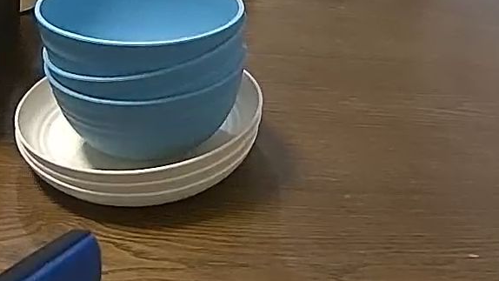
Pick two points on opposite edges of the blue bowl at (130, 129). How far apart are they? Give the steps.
Real size ≈ 11.0 cm
Opposite edges: (70, 122), (228, 114)
Size in pixels = √((228 − 70)² + (122 − 114)²) = 158 px
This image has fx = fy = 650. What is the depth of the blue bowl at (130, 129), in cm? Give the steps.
Depth = focal length × real size / size in pixels = 650 × 11.0 / 158 = 45.3 cm
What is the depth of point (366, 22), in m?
0.782
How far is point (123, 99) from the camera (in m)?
0.399
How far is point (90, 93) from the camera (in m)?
0.399
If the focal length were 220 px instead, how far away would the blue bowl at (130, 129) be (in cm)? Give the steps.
Depth = focal length × real size / size in pixels = 220 × 11.0 / 158 = 15.3 cm
